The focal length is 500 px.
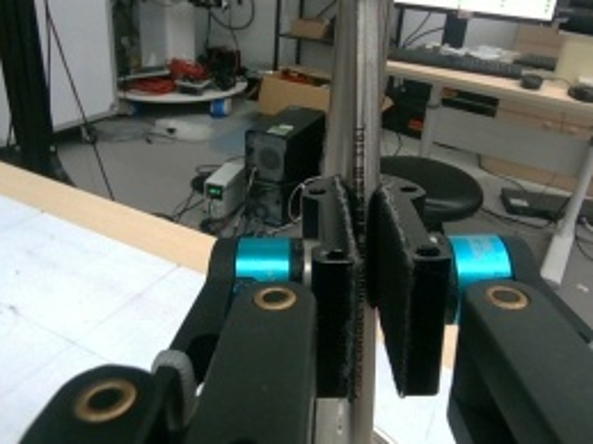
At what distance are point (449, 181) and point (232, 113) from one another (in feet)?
6.64

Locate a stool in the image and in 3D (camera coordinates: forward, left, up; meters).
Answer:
(440, 188), at (1.203, -0.352, 0.082)

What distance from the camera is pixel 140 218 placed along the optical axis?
588 millimetres

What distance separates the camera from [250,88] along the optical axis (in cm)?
324.6

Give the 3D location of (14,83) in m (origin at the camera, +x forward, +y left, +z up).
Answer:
(1.283, 0.729, 0.360)

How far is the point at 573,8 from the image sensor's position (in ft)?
5.03

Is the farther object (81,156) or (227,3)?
(227,3)

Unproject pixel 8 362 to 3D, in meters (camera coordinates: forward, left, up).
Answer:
(0.379, 0.216, -0.105)

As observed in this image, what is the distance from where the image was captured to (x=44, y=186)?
651 mm

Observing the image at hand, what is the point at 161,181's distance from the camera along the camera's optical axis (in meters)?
2.12

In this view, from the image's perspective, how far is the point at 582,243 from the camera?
190.4 cm

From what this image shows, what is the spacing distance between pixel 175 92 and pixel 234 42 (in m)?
0.82

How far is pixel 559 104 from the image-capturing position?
1266mm

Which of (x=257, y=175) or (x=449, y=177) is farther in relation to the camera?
(x=257, y=175)

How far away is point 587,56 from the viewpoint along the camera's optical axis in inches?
55.51

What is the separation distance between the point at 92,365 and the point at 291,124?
1.50m

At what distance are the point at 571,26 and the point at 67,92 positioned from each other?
2026mm

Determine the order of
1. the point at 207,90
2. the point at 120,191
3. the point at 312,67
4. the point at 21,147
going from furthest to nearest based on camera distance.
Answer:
the point at 312,67 > the point at 207,90 > the point at 120,191 > the point at 21,147
